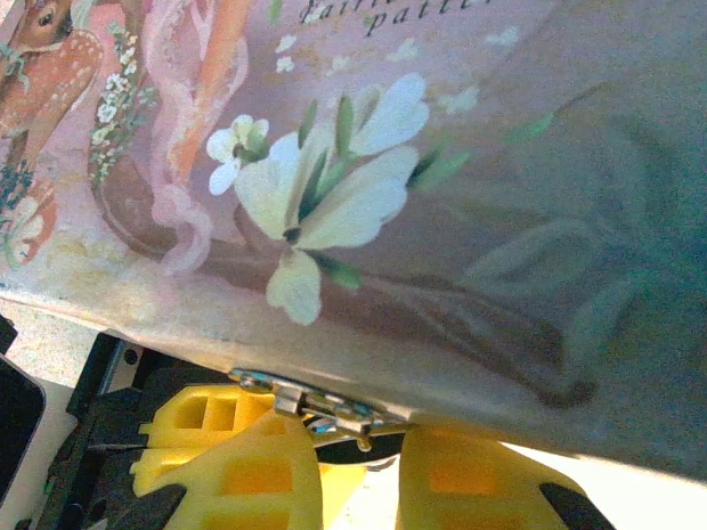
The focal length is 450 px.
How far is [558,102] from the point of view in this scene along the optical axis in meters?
0.060

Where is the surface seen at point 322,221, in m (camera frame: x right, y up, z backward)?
(-0.005, 0.007, -0.072)

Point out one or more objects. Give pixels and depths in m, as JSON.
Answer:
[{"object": "pink illustrated tin", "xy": [387, 162], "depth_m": 0.070}]

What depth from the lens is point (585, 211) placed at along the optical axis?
0.181ft

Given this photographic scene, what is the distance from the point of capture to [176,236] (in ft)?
0.296

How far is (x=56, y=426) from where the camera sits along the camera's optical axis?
0.145 meters

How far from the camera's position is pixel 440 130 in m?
0.067

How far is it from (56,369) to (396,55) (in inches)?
16.43

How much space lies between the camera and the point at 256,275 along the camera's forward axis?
3.05 inches

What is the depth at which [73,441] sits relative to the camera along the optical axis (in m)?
0.143

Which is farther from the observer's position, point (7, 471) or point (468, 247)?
point (7, 471)

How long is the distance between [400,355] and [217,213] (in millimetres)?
46

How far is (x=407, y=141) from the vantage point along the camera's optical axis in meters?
0.069

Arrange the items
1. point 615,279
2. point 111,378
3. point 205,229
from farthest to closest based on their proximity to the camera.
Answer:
point 111,378 > point 205,229 > point 615,279

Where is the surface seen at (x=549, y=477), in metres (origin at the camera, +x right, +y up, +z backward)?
(0.028, -0.031, -0.063)

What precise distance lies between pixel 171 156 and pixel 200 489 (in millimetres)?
70

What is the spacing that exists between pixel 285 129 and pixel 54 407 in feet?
0.419

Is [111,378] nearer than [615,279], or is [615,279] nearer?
[615,279]
